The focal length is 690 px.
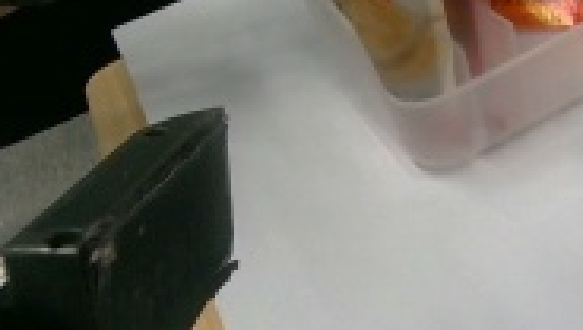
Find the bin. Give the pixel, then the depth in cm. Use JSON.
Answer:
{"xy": [575, 58], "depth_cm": 30.7}

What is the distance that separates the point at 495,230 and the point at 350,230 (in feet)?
0.227

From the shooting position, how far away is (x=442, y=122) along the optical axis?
30.6 cm

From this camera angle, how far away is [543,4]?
382mm

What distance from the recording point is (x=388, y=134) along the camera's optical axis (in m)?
0.368

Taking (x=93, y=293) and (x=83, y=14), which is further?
(x=83, y=14)

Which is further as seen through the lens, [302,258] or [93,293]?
[302,258]

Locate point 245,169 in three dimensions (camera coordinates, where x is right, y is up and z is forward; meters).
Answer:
(-0.023, -0.002, 0.389)

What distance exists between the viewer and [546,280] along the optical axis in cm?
26.7

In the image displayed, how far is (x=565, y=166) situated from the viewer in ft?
1.004

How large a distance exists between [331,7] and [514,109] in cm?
10.5

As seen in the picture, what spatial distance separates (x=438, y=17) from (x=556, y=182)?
0.093 metres

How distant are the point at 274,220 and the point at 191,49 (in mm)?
207

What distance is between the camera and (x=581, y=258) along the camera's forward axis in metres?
0.268

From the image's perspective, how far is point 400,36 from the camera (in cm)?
30.0

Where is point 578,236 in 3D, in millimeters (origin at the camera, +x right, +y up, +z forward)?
(120, -31, 276)

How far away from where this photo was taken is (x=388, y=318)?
0.929ft

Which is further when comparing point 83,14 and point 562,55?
point 83,14
